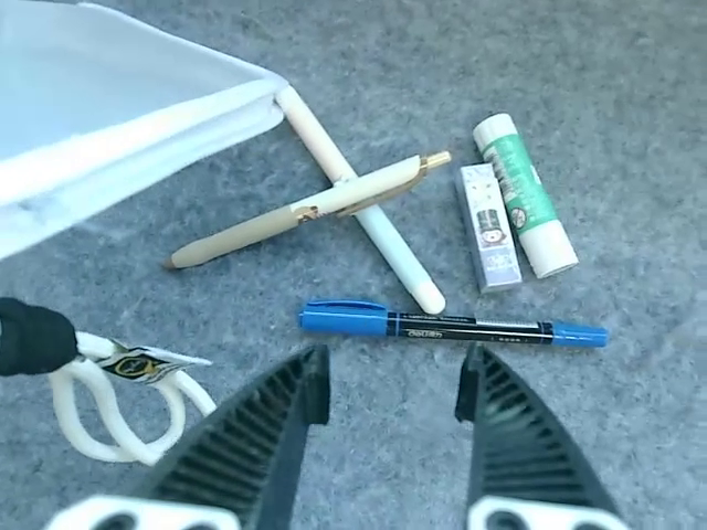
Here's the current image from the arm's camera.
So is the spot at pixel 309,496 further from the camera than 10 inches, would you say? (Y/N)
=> N
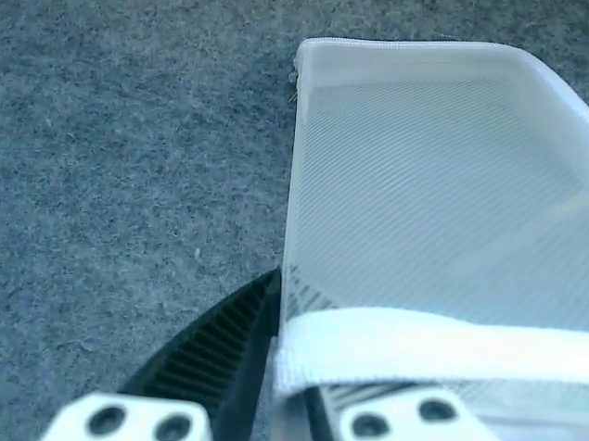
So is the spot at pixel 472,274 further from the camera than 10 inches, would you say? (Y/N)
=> N
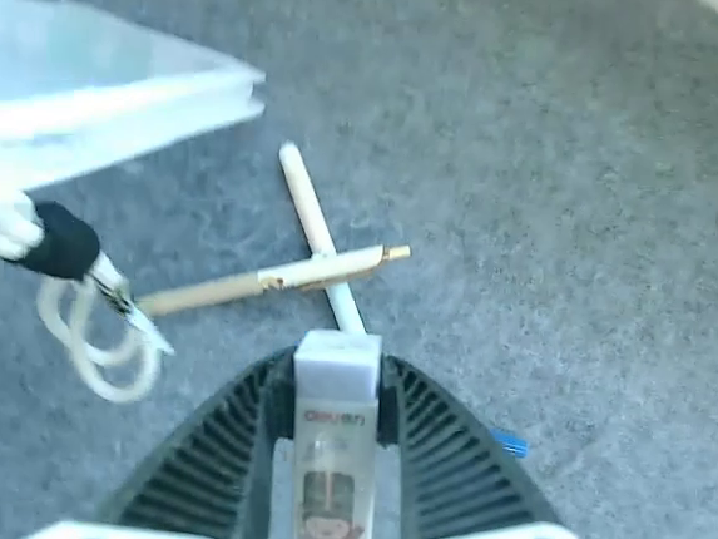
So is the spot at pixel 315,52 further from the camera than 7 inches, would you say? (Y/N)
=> Y
